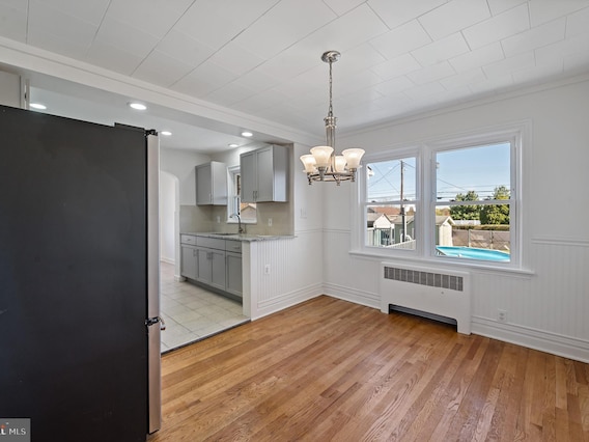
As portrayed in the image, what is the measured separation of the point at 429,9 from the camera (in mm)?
1658

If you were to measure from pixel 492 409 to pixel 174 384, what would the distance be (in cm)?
236

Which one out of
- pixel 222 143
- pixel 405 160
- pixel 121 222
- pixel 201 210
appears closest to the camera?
pixel 121 222

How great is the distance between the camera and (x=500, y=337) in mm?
2964

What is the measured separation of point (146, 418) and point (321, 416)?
1.10 meters

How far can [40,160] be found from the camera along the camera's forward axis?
120 cm

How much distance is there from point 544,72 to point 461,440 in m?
2.97

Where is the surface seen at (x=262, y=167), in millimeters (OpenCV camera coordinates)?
(-478, -798, 4110)

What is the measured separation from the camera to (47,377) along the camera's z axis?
1229 millimetres

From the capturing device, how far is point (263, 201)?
4.24m

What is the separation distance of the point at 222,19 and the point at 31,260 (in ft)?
5.49

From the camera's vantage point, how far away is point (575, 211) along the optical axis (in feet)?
8.40

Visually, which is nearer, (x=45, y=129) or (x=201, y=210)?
(x=45, y=129)

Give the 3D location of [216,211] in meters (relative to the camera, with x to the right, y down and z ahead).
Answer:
(-1.68, -0.21, 5.86)

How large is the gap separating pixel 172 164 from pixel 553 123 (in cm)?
547

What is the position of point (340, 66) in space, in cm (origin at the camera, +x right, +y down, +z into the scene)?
(38, -127, 227)

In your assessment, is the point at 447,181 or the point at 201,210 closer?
the point at 447,181

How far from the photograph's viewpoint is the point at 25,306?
3.83 ft

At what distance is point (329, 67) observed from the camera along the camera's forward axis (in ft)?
7.49

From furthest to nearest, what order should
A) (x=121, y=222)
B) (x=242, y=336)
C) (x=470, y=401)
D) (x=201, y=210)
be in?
(x=201, y=210), (x=242, y=336), (x=470, y=401), (x=121, y=222)

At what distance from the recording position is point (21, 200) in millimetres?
1163

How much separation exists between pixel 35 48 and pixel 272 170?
2584 mm

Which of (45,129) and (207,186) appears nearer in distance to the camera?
(45,129)
